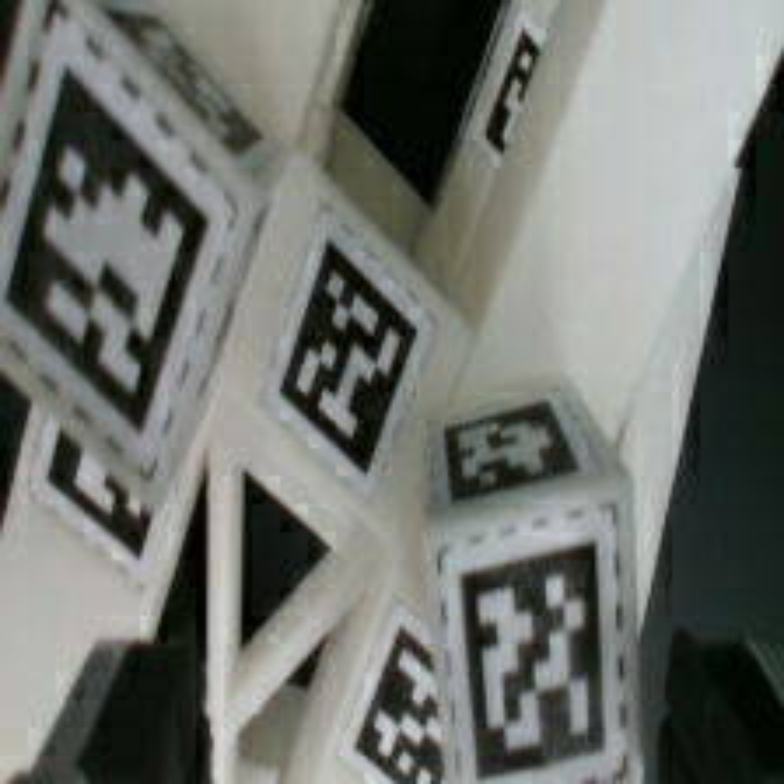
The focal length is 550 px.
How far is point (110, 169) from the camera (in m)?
0.071
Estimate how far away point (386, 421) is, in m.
0.110
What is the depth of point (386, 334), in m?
0.107
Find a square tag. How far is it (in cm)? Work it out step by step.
Location: (351, 348)
Opposite edges: (284, 332), (417, 377)
Size in the image = √((417 - 284)² + (377 - 332)²) = 140 px
Physical size ≈ 2.6 cm
Depth = focal length · physical size / size in the image = 550 · 2.6 / 140 = 10.2 cm
